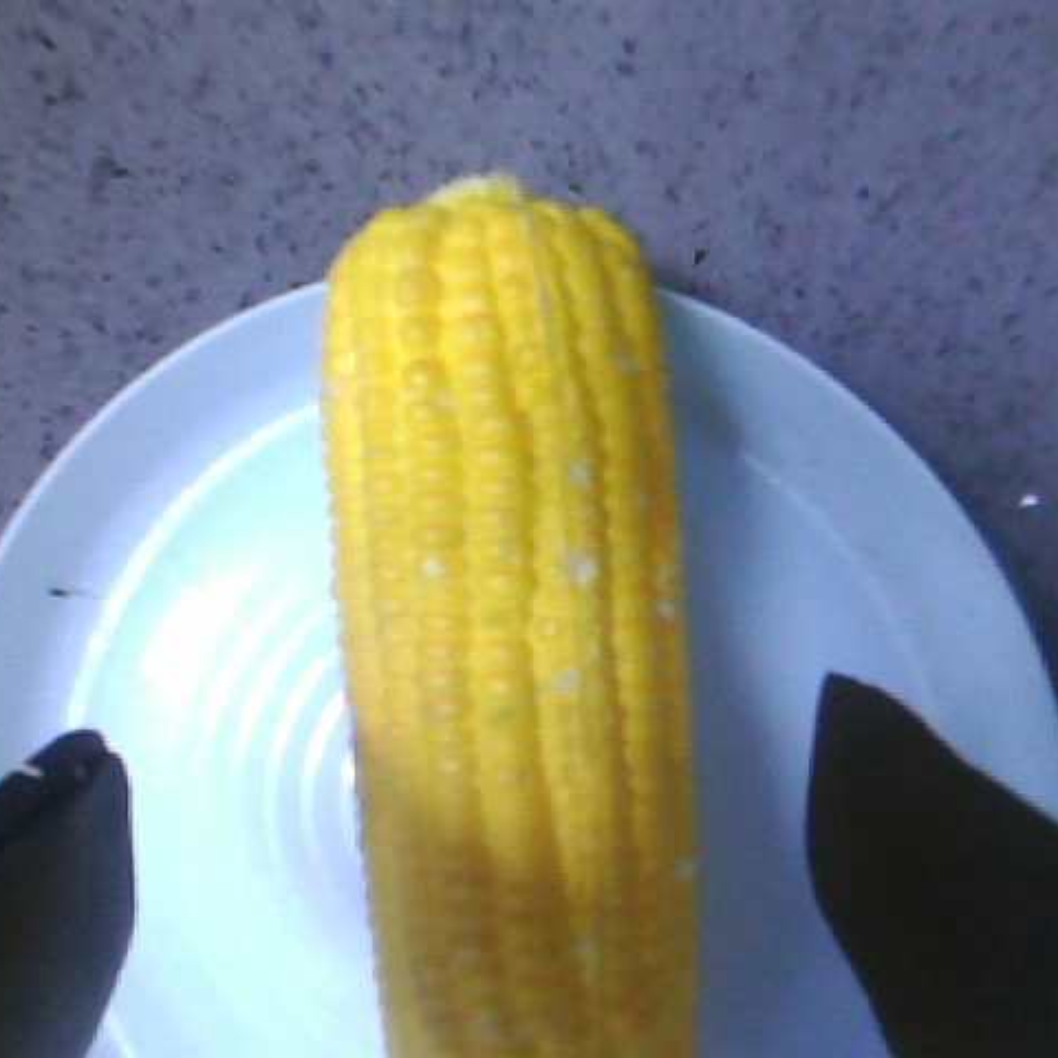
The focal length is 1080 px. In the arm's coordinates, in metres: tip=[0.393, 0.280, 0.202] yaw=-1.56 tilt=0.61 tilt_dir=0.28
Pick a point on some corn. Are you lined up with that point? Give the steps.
Corn: pixel (508, 620)
Going straight down, the gripper lands at: (519, 792)
Gap right in the image ≈ -0.001 m
Gap up in the image ≈ 0.021 m
Image right, in the arm's axes = (cos(yaw), sin(yaw)) = (cos(-1.56), sin(-1.56)) = (0.011, -1.000)
Image up, in the arm's axes = (-sin(yaw), cos(yaw)) = (1.000, 0.011)
Move = gap right × image right + gap up × image up = -0.001 × (0.011, -1.000) + 0.021 × (1.000, 0.011) = (0.021, 0.001) m
Target = tip + move = (0.393, 0.280) + (0.021, 0.001) = (0.414, 0.281) m
Distance to move = √(0.021² + 0.001²) = 0.021 m
Lined up (within 0.02 m)? 0.021 ≥ 0.02, so no
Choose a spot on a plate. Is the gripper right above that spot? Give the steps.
Plate: pixel (155, 620)
Going straight down, the gripper lands at: (519, 792)
Gap right in the image ≈ -0.075 m
Gap up in the image ≈ 0.031 m
Image right, in the arm's axes = (cos(yaw), sin(yaw)) = (cos(-1.56), sin(-1.56)) = (0.011, -1.000)
Image up, in the arm's axes = (-sin(yaw), cos(yaw)) = (1.000, 0.011)
Move = gap right × image right + gap up × image up = -0.075 × (0.011, -1.000) + 0.031 × (1.000, 0.011) = (0.030, 0.075) m
Target = tip + move = (0.393, 0.280) + (0.030, 0.075) = (0.423, 0.355) m
Distance to move = √(0.030² + 0.075²) = 0.081 m
Lined up (within 0.02 m)? 0.081 ≥ 0.02, so no
